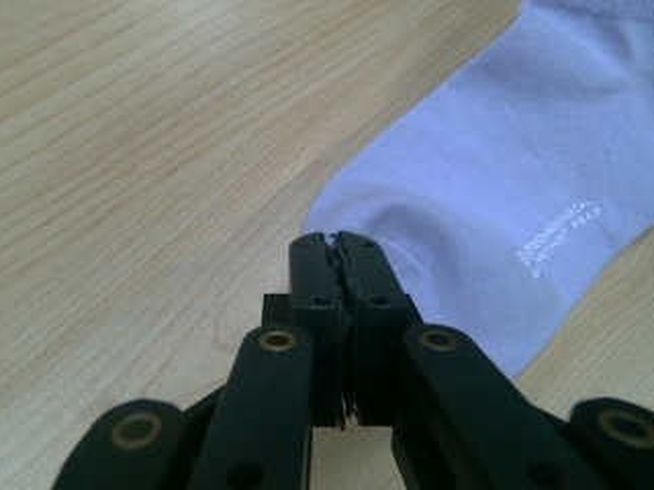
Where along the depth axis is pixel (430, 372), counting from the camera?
65 millimeters.
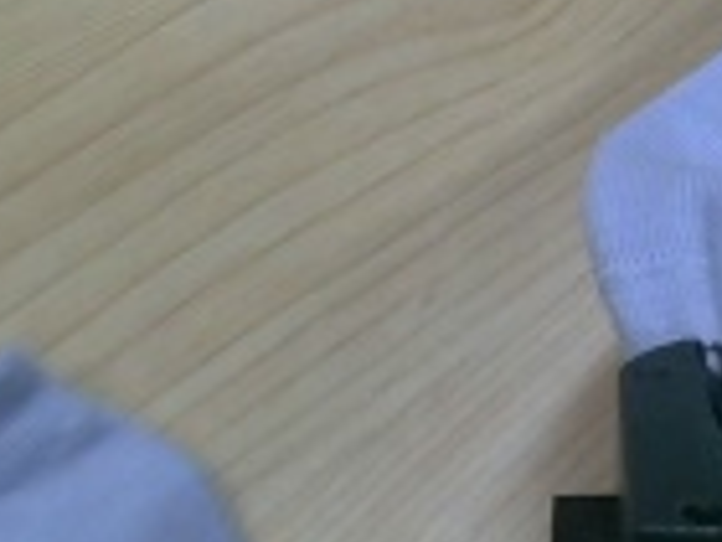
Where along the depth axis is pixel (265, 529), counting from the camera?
164 millimeters.
